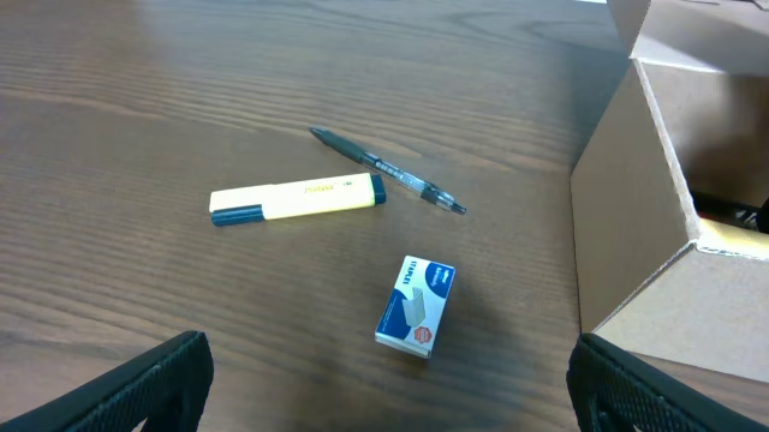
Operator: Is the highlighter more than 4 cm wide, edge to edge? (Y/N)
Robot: N
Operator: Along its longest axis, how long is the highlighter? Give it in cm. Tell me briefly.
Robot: It comes to about 11.6 cm.
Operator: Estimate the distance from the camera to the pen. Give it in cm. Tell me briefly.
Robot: It's about 27.9 cm away.
